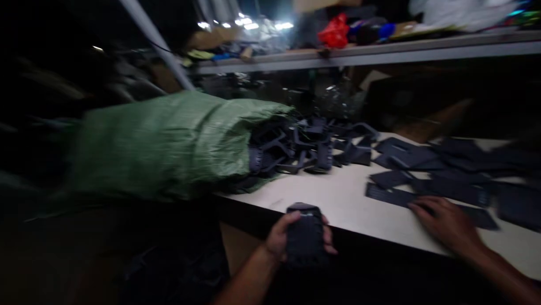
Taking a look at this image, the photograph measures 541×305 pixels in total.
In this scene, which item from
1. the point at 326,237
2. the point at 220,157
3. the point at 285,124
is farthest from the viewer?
the point at 285,124

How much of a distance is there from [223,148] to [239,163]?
2.84 inches

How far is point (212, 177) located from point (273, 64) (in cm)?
52.0

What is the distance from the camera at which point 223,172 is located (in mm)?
405

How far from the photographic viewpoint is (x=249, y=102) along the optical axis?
1.694 feet

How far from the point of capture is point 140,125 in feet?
1.756

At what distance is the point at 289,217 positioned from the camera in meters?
0.262

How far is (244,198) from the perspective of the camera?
1.651 ft

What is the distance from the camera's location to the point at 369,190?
17.22 inches

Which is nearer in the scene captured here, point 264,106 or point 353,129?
point 264,106

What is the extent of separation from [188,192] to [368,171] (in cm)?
61.5

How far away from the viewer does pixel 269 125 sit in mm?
563

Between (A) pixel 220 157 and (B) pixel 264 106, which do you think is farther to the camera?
(B) pixel 264 106

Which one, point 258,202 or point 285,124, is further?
point 285,124

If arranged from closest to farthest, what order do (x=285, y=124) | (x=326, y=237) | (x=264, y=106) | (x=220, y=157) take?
1. (x=326, y=237)
2. (x=220, y=157)
3. (x=264, y=106)
4. (x=285, y=124)

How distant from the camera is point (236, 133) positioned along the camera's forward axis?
453 millimetres

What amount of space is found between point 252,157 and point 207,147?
14.6 cm

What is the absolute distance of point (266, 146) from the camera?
1.686 feet

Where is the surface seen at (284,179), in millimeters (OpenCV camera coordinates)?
(54, 138, 532)

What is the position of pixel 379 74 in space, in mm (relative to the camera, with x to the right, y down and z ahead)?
(957, -908, 1134)

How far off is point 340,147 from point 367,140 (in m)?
0.116

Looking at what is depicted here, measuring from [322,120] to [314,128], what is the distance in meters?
0.093

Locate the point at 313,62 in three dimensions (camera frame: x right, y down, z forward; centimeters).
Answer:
(13.1, -36.0, 40.6)
